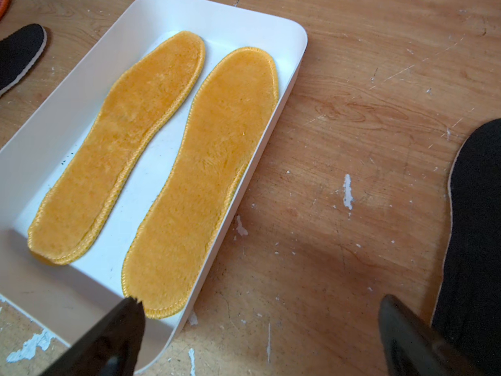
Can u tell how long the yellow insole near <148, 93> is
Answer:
~23.5 centimeters
